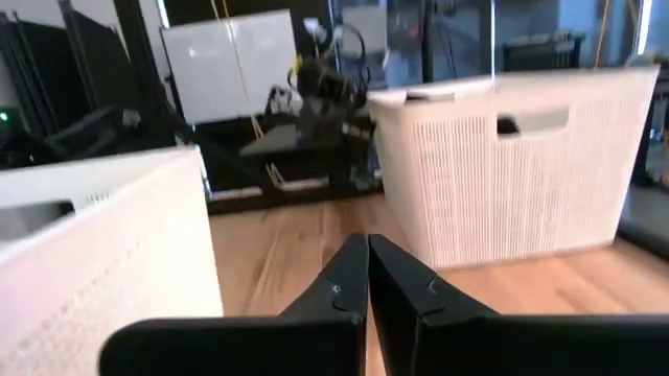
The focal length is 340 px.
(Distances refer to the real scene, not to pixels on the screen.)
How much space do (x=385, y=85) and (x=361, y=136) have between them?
10.107 feet

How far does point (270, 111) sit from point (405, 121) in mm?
266

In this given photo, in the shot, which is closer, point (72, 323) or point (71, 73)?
point (72, 323)

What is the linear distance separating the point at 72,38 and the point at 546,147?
278.0 cm

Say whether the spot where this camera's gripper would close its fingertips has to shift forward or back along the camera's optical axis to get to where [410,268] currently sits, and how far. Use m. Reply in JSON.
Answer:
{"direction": "back", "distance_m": 0.031}

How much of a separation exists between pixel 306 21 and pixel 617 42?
329.2 centimetres

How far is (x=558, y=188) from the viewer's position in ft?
1.34

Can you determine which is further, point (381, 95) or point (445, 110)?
point (381, 95)

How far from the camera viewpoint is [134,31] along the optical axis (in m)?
0.62

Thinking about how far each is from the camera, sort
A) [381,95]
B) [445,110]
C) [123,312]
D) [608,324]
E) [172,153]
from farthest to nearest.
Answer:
[381,95] → [445,110] → [172,153] → [123,312] → [608,324]

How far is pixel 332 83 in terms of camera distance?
575mm

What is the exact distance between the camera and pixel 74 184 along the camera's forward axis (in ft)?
0.82

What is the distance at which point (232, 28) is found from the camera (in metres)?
3.25

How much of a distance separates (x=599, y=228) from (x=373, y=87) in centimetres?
322.7

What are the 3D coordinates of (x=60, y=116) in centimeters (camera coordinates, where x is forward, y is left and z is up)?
(226.0, 188.6, 49.0)

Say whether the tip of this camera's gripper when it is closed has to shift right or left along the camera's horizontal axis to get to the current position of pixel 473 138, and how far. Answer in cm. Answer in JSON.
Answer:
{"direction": "right", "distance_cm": 13.8}

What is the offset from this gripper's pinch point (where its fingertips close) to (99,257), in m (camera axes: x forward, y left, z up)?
(0.019, 0.102, -0.008)

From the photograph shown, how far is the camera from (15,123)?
2.084ft

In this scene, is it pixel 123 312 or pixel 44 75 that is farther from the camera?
pixel 44 75

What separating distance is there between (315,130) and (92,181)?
32.1cm

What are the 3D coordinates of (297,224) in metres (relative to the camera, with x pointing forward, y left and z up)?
(0.667, 0.083, -0.069)

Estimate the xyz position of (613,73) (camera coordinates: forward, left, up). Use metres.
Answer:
(0.365, -0.298, 0.126)

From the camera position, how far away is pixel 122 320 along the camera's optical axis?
0.449ft

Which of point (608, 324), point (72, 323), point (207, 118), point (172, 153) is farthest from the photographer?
point (207, 118)

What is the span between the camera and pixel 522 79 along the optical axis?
646 millimetres

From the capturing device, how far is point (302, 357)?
0.119 feet

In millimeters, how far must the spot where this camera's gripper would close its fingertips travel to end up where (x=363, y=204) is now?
621
